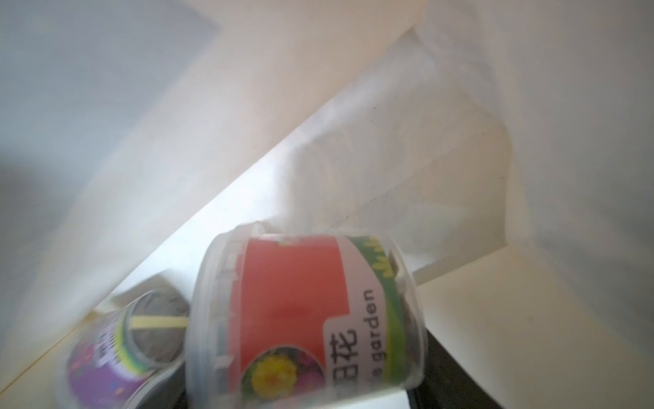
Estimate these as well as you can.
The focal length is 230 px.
| farther from viewpoint the purple jar at x=117, y=361 vs point x=441, y=356 | purple jar at x=117, y=361 |
| point x=390, y=326 camera depth (meters) | 0.061 |
| depth reading for point x=410, y=375 (meters) | 0.062 |
| direct distance point x=397, y=322–point x=390, y=326 (meters) | 0.002 |
| distance from camera to point x=388, y=325 (meters) | 0.061 |
